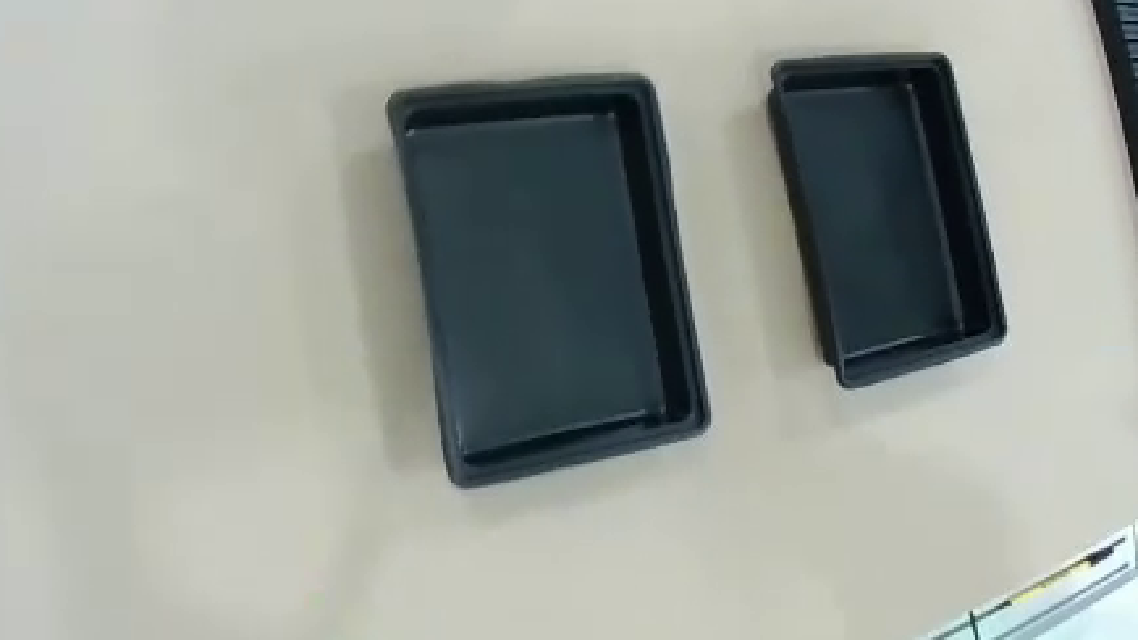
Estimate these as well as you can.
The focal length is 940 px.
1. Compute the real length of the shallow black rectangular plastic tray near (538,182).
0.189m.
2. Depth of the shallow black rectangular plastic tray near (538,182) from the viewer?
0.472m.
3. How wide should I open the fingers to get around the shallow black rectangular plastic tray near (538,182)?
0.130m.
